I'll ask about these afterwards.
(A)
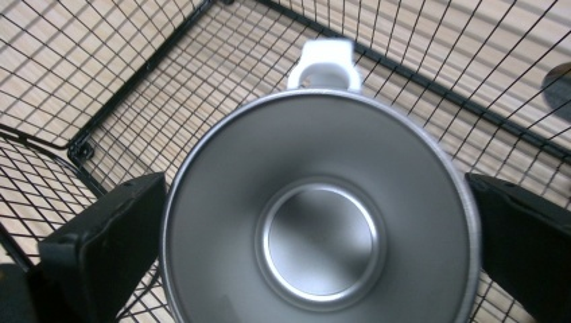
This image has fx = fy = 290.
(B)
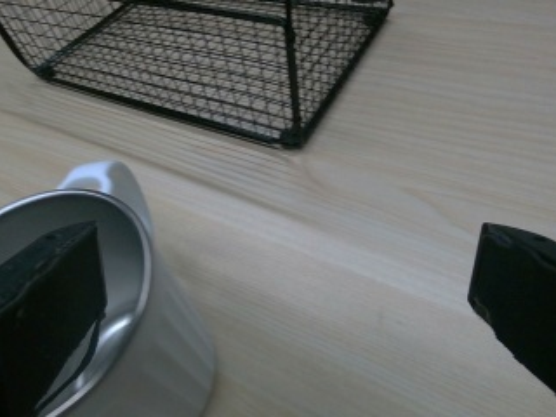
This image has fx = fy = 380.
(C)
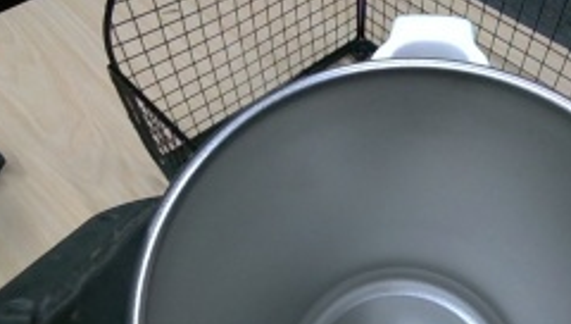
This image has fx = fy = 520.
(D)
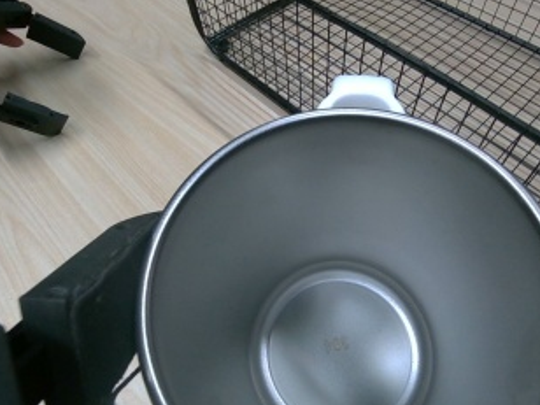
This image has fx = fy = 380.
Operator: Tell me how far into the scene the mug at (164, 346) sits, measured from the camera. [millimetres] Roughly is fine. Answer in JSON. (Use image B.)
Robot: {"result_mm": 128}
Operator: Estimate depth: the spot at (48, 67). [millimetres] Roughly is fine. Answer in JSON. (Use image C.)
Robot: {"result_mm": 470}
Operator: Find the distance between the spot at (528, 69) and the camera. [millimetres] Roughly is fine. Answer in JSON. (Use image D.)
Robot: {"result_mm": 303}
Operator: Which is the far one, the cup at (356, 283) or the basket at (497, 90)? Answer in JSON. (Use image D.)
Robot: {"result": "basket"}
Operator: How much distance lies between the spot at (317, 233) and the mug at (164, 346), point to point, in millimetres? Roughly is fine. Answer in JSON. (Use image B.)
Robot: {"result_mm": 128}
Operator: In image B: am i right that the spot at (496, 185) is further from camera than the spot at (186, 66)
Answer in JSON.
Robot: {"result": false}
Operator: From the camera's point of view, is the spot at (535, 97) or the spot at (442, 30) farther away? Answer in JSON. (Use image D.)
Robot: {"result": "spot at (442, 30)"}
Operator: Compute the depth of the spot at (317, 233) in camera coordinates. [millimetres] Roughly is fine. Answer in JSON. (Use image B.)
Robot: {"result_mm": 235}
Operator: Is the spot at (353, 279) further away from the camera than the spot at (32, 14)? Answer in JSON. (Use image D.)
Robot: {"result": false}
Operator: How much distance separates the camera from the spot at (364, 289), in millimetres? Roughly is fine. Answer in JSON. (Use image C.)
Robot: {"result_mm": 99}
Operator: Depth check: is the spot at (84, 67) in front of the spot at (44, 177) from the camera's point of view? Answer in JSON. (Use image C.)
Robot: {"result": false}
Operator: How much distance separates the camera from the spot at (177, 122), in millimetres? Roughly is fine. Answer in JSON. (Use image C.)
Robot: {"result_mm": 414}
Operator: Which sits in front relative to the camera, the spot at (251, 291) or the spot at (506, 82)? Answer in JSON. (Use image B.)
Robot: {"result": "spot at (251, 291)"}
